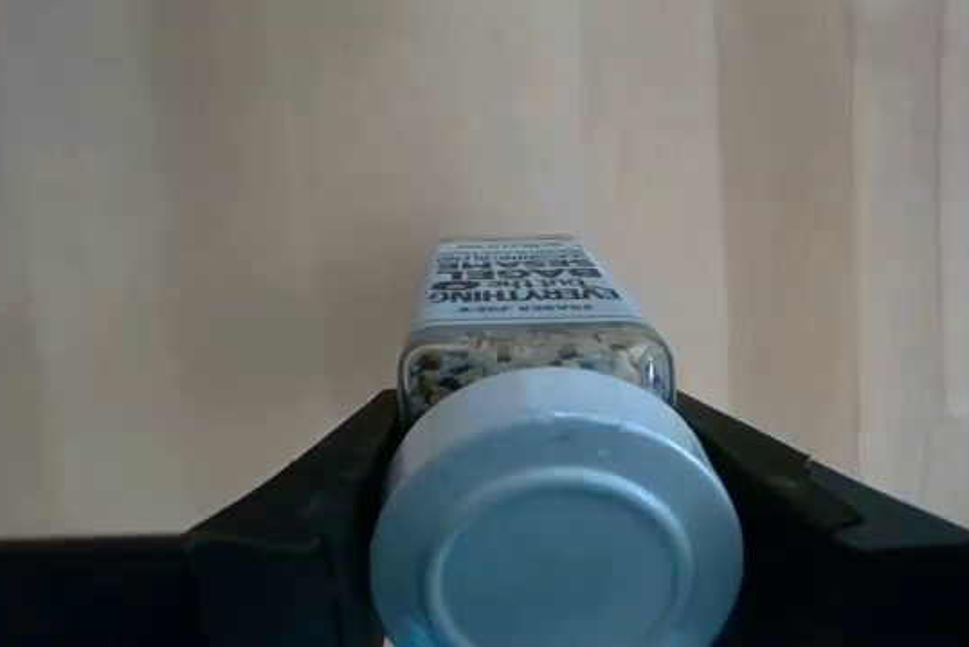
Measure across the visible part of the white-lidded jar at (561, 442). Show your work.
Physical span ≈ 3.5 cm
Edges: (402, 442), (697, 442)
Apparent span = 697 - 402 = 295 px
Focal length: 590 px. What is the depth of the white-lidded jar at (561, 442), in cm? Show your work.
Depth = focal length · physical span / apparent span = 590 · 3.5 / 295 = 7.0 cm
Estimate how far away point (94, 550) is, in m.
0.036
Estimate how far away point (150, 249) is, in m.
0.188
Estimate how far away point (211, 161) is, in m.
0.186
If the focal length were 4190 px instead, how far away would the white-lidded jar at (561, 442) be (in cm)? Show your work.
Depth = focal length · physical span / apparent span = 4190 · 3.5 / 295 = 49.7 cm
